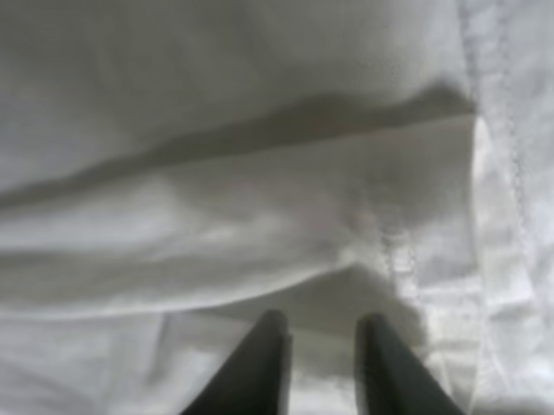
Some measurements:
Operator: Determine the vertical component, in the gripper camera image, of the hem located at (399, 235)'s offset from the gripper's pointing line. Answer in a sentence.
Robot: Offset is 0.9 cm up.
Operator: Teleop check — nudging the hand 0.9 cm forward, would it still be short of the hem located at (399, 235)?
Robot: yes
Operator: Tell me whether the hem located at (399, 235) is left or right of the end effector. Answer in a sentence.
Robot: Pretty sure it's right.
